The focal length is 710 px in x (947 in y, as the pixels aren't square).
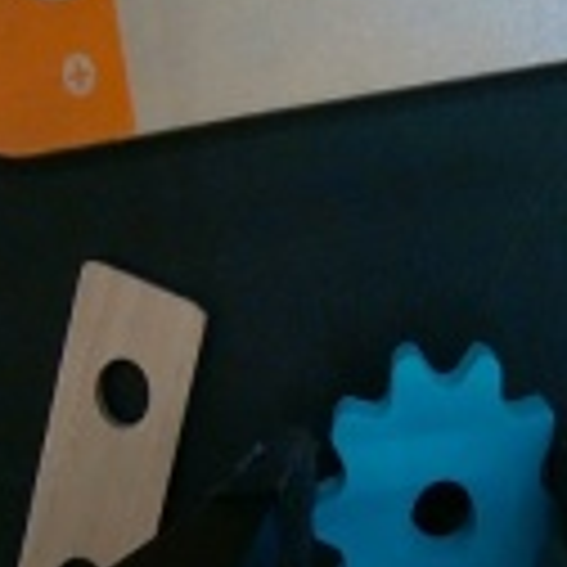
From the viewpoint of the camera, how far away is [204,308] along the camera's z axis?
0.17m

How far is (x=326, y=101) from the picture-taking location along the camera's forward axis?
16.3cm

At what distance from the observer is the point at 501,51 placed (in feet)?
0.53

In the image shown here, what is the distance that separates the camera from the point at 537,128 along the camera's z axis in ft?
0.53

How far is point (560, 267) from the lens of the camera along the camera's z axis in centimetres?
16.4

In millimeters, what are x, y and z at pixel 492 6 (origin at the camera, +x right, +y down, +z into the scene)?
(48, -48, 160)

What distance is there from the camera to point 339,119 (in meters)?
0.17

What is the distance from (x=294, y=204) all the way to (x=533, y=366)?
0.210 ft

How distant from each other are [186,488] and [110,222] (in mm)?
49

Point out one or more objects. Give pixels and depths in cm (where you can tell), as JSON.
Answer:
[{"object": "holed wooden strip", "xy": [87, 560]}, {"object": "blue gear", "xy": [438, 501]}, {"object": "orange handle", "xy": [51, 56], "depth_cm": 16.5}]

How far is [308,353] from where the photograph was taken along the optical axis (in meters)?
0.17

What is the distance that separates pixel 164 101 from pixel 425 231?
0.205 ft

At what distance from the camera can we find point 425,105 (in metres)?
0.17

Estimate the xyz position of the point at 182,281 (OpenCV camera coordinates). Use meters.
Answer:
(-0.023, 0.000, 0.170)

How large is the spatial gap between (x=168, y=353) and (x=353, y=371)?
0.04 meters
